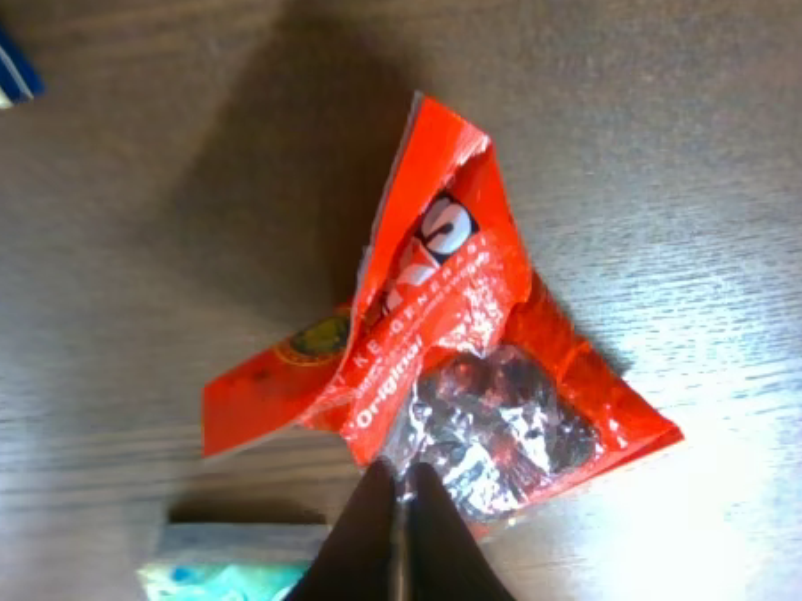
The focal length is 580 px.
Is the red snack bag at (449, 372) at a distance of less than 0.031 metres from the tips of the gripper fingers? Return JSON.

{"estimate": false}

